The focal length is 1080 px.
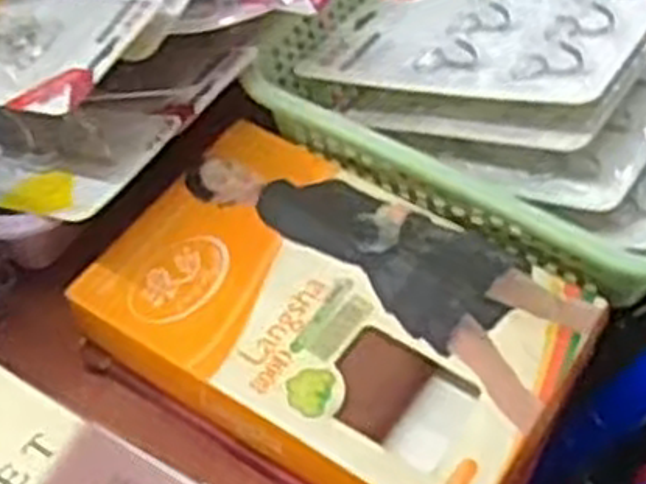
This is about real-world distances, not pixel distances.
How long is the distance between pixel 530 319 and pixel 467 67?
6.40 inches

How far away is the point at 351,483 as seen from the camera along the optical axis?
21.43 inches

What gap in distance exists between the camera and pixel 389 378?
58.3 cm

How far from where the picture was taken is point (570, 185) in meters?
0.635

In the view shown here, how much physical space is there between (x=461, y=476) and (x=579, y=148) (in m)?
0.204

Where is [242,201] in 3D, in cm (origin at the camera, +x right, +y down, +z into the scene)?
(-4.9, -2.5, 65.1)

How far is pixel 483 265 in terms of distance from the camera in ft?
2.044

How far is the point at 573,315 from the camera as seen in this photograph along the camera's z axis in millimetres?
605

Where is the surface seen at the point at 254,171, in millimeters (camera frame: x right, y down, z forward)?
(-42, -43, 664)

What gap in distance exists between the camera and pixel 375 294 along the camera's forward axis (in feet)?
2.006

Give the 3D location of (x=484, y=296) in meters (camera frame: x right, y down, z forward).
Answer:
(0.090, 0.030, 0.612)

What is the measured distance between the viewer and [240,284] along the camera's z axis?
2.023 ft

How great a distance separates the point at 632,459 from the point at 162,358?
0.439m

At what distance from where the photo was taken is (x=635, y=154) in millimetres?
656

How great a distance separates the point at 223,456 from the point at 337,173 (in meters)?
0.188

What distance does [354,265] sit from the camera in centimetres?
62.1
